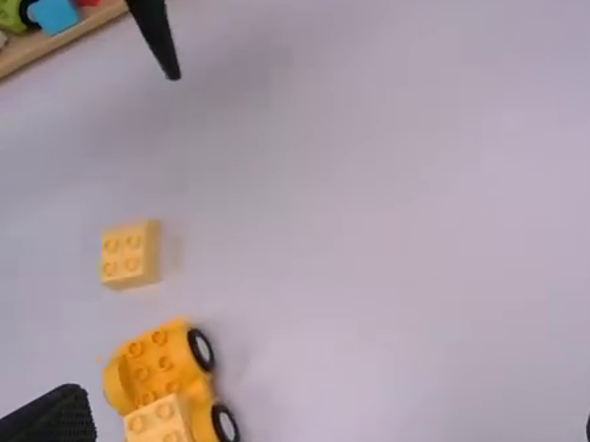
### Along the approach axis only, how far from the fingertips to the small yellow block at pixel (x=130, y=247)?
I'd say 23.1 cm.

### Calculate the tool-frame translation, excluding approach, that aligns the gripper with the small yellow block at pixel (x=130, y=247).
It's 13.9 cm left and 9.3 cm down.

